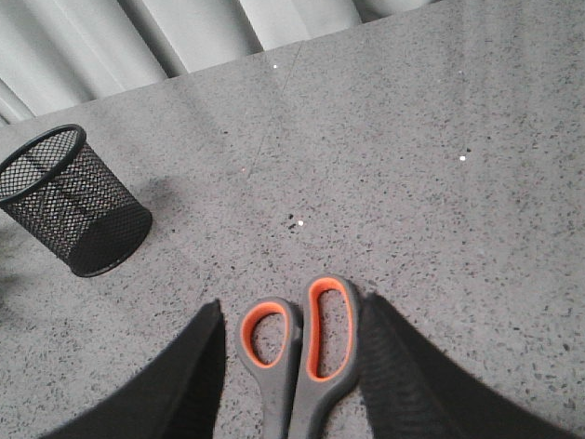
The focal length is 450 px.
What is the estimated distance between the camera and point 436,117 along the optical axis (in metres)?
0.357

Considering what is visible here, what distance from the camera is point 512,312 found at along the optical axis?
0.227 meters

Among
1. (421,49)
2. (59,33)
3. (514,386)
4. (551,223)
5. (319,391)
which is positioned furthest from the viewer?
(59,33)

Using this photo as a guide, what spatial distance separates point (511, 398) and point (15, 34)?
2.432 ft

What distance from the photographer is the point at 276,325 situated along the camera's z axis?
27.9 cm

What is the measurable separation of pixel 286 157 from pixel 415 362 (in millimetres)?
329

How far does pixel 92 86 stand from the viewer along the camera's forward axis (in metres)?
0.716

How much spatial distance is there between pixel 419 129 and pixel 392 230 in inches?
4.07

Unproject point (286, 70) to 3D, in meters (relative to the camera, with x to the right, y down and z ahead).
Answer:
(-0.006, -0.171, 0.519)

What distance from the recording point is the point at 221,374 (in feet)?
0.331

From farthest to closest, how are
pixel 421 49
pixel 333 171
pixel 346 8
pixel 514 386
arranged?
1. pixel 346 8
2. pixel 421 49
3. pixel 333 171
4. pixel 514 386

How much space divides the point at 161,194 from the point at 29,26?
16.29 inches

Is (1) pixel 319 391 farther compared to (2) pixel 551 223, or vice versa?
(2) pixel 551 223

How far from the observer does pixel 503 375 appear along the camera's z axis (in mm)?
209

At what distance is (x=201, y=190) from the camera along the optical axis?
0.415 metres

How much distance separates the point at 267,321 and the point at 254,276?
4.0cm

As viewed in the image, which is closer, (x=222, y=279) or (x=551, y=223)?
(x=551, y=223)

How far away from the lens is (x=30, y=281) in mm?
416

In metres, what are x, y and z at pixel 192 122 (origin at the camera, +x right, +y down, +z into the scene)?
(-0.114, -0.111, 0.520)

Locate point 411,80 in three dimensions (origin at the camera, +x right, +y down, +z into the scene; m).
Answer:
(0.107, -0.125, 0.407)

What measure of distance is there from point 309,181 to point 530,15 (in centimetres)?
25.5

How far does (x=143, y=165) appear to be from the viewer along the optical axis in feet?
1.620

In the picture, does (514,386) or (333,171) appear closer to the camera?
(514,386)
